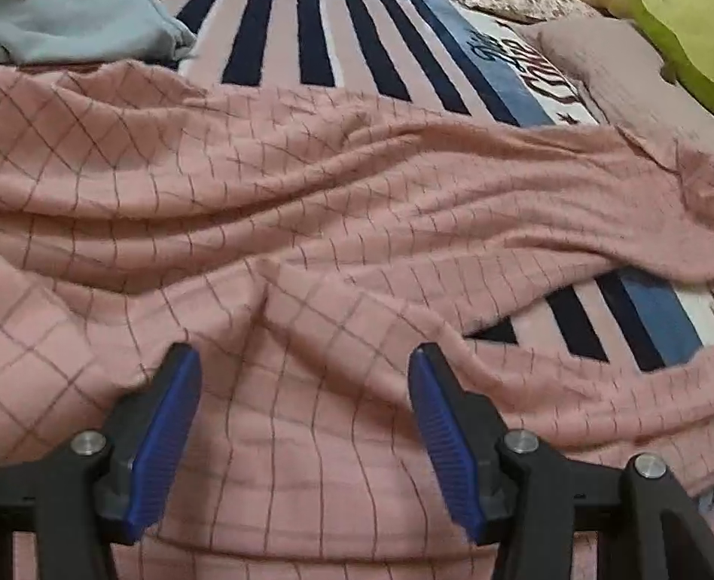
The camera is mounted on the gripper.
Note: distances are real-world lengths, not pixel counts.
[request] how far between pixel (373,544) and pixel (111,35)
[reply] Best guess: 0.410 m.
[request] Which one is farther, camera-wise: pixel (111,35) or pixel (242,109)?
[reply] I'd go with pixel (111,35).
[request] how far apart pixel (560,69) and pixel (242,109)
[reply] Around 0.609 m.
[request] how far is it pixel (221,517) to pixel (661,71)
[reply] Best guess: 0.800 m.
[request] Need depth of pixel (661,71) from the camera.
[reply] It's about 0.561 m away.
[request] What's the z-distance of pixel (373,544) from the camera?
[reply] It's about 0.132 m away.
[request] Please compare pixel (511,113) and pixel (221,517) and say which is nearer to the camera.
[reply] Pixel (221,517), it seems.
